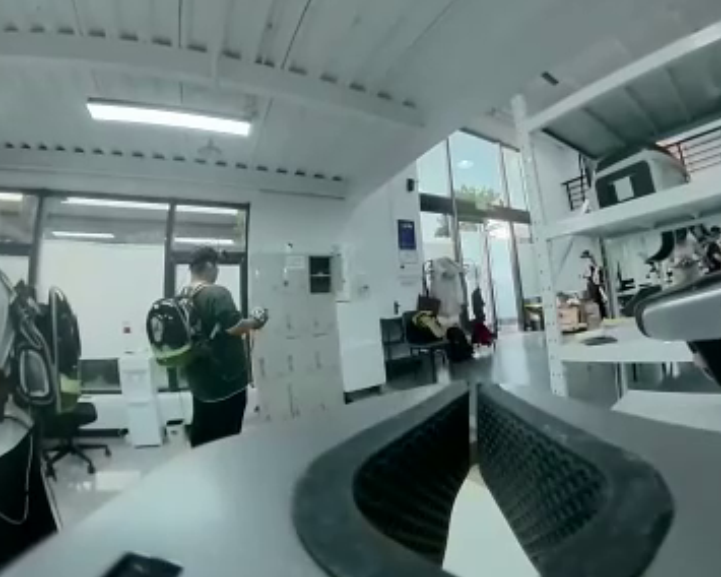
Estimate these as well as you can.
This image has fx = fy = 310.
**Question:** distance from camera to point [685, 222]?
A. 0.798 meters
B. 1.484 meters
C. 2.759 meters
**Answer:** A. 0.798 meters

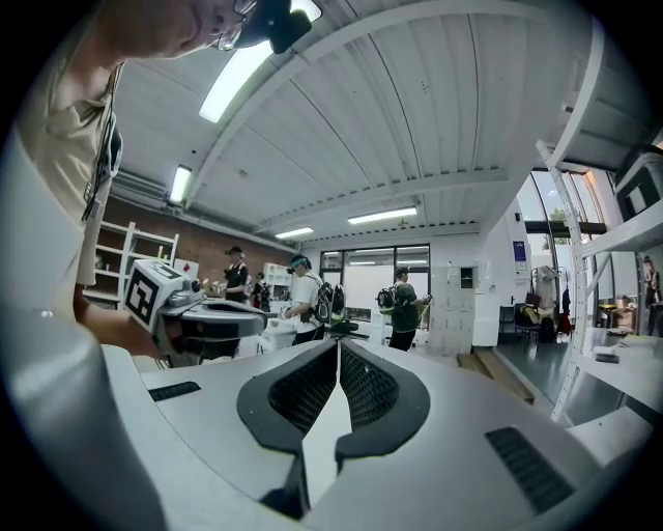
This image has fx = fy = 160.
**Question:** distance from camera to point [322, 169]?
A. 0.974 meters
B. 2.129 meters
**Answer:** B. 2.129 meters

